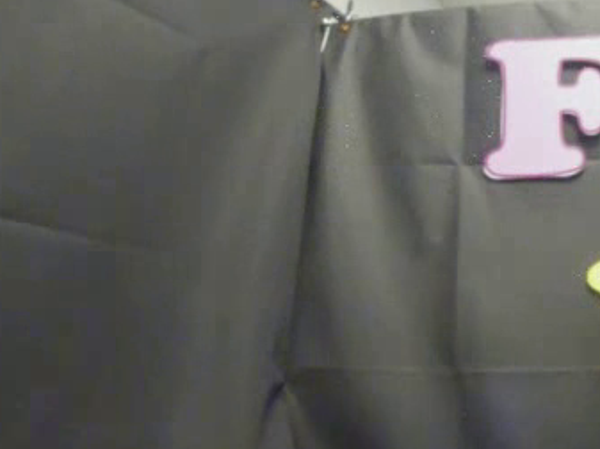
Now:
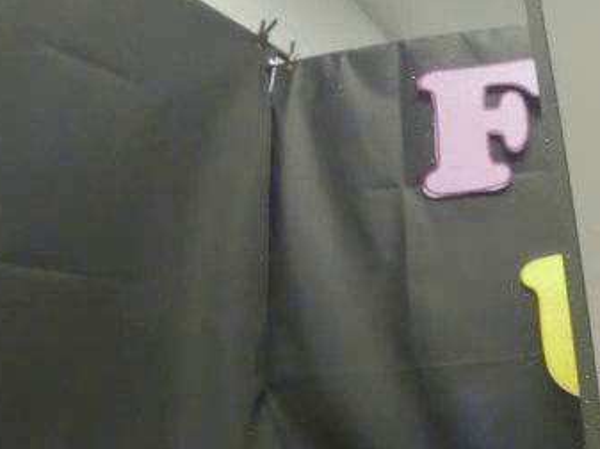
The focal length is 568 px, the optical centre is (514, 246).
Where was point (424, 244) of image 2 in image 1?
[479, 230]
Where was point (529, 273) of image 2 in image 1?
[597, 274]
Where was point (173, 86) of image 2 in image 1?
[212, 35]
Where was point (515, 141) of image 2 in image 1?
[591, 123]
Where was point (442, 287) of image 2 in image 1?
[497, 281]
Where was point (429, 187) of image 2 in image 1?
[490, 167]
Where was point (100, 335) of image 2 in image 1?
[95, 309]
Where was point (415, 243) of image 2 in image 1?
[469, 228]
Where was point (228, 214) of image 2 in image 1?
[261, 181]
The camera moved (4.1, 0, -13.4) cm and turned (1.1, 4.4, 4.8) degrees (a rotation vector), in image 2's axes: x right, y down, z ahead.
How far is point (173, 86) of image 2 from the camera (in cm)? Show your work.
In image 1: (212, 35)
Lens distortion: too large to triangulate
Estimated depth ≈ 93.7 cm
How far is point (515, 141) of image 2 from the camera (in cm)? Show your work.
In image 1: (591, 123)
Lens distortion: too large to triangulate
Estimated depth ≈ 111.2 cm
